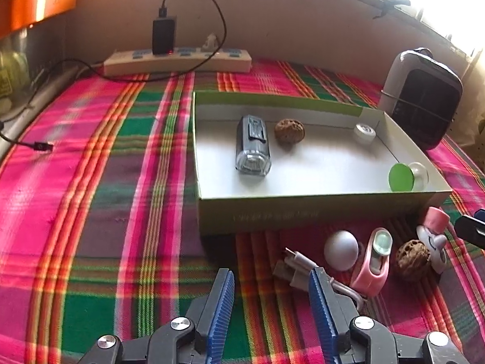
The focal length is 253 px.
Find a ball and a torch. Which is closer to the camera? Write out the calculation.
Ball: pixel (341, 250), depth ≈ 15.2 cm
Torch: pixel (252, 149), depth ≈ 19.7 cm
Comparison: 15.2 < 19.7
Answer: ball
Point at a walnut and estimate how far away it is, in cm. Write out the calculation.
Position in the image: (289, 131)
Edge pixels: (274, 134), (305, 129)
Size in pixels = √((305 - 274)² + (134 - 129)²) = 31 px
Physical size ≈ 3.0 cm
Depth = focal length × physical size / size in pixels = 253 × 3.0 / 31 = 24.5 cm
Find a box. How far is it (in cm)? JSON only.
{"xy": [311, 203], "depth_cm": 16.0}
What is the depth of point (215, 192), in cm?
18.7
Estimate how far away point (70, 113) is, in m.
0.225
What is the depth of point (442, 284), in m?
0.174
